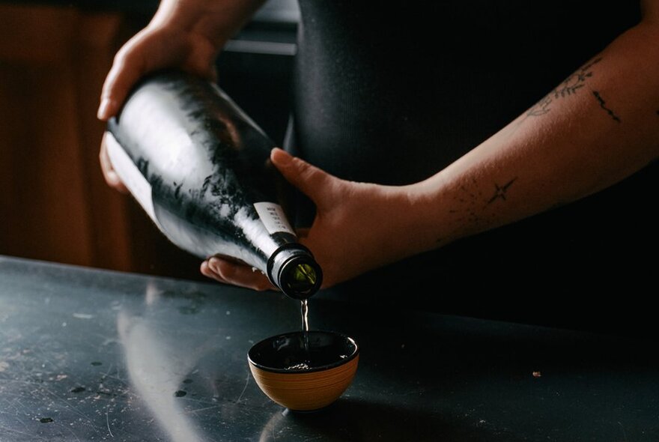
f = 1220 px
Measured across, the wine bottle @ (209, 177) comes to 0.101m.
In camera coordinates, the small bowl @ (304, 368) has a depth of 0.745m.
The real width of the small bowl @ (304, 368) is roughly 0.064m.
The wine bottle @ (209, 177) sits 0.863m from the camera.
